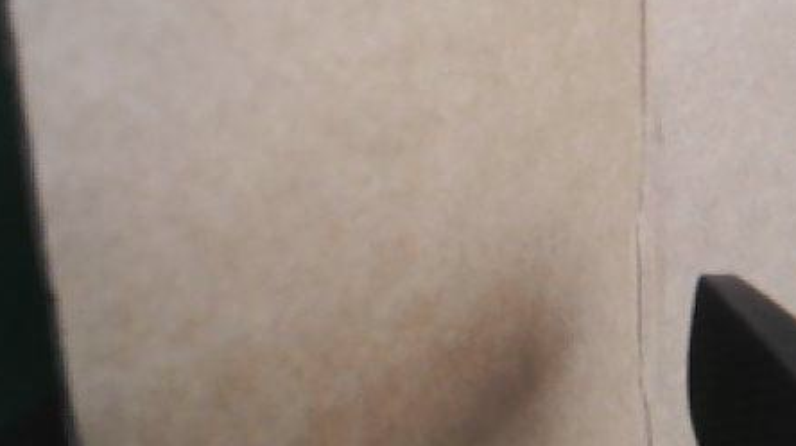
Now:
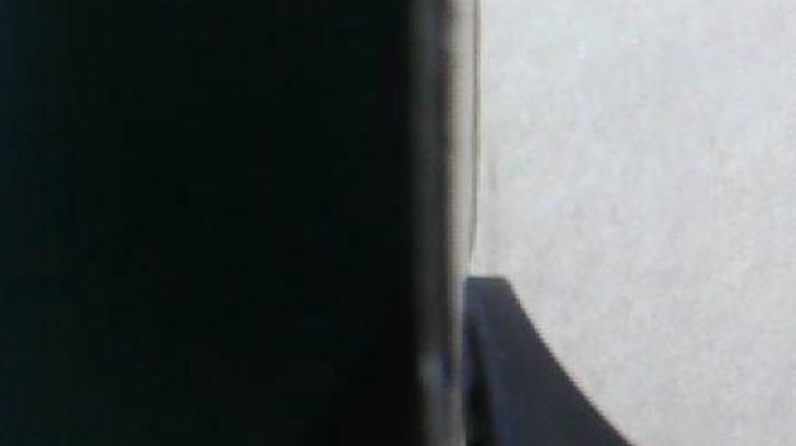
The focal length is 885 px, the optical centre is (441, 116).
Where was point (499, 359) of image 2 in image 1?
on the gripper
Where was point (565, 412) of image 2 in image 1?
on the gripper
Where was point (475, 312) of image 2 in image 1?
on the gripper
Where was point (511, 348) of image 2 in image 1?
on the gripper
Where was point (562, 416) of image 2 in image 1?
on the gripper
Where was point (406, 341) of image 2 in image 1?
on the gripper
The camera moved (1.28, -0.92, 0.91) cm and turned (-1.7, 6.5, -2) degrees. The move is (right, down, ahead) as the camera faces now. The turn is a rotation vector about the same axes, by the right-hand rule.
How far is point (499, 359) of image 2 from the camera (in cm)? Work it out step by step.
Same point in image 1: it moves with the camera, so can't triangulate
Depth: about 9.4 cm
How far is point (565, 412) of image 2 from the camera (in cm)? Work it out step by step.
Same point in image 1: it moves with the camera, so can't triangulate
Depth: about 8.4 cm
